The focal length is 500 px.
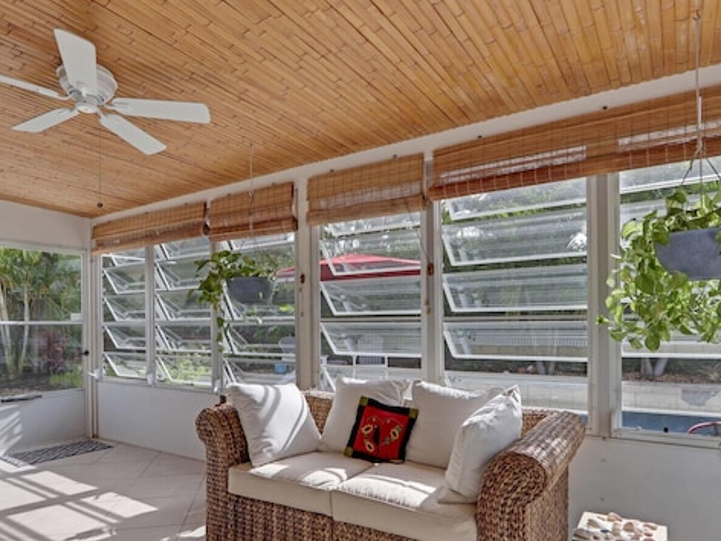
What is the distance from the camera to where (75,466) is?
4.48 meters

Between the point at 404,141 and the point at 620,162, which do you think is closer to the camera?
the point at 620,162

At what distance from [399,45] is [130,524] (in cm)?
327

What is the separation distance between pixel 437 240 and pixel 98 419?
176 inches

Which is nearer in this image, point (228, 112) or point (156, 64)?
point (156, 64)

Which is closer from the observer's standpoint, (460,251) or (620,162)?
(620,162)

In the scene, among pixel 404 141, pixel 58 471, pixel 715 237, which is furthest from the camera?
pixel 58 471

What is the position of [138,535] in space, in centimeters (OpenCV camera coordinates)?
(-136, 162, 308)

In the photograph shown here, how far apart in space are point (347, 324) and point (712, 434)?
2355 millimetres

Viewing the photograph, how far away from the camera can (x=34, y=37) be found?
7.45 ft

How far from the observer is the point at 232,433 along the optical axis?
9.60 ft

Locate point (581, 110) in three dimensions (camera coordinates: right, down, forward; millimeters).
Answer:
(1277, -923, 2909)

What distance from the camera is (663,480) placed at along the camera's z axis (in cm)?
260

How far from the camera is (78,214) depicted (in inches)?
226

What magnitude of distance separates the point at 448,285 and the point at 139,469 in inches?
123

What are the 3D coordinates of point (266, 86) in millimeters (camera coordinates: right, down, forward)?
(-512, -1005, 2765)

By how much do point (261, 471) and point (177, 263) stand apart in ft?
9.38

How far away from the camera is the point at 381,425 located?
294cm

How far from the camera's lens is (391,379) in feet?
11.0

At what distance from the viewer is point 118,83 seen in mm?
2694

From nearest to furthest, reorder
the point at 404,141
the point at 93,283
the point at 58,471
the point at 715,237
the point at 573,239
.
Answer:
the point at 715,237
the point at 573,239
the point at 404,141
the point at 58,471
the point at 93,283

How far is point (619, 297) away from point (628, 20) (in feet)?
3.97

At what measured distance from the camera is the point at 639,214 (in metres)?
2.80
